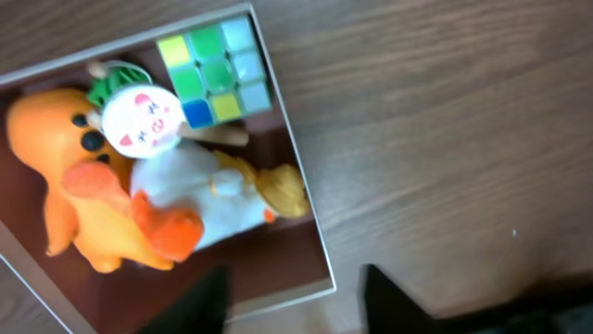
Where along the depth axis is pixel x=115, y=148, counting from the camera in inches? 7.7 in
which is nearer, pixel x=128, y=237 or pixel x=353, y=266 pixel x=128, y=237
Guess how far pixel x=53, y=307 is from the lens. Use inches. 8.1 in
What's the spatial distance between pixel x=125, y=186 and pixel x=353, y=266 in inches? 9.4 in
